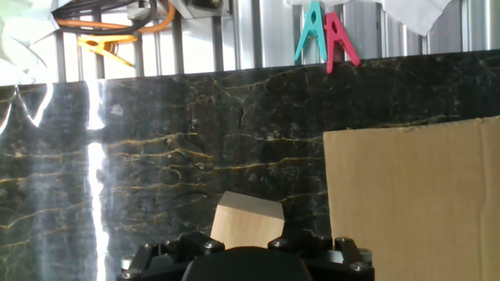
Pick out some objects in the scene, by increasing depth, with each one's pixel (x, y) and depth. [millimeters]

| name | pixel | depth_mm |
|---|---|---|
| orange cable | [171, 14] | 327 |
| teal clothespin | [313, 26] | 335 |
| red clothespin | [335, 32] | 338 |
| black cable | [137, 25] | 340 |
| brown cardboard sheet | [425, 200] | 341 |
| clear plastic wrap | [23, 23] | 346 |
| orange clothespin | [103, 45] | 347 |

